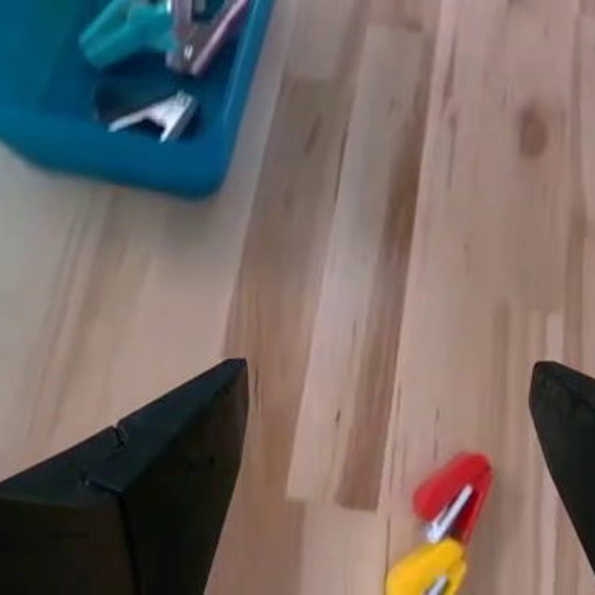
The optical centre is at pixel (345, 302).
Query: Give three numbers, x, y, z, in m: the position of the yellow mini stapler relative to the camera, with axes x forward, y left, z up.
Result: (0.234, -0.038, -0.118)
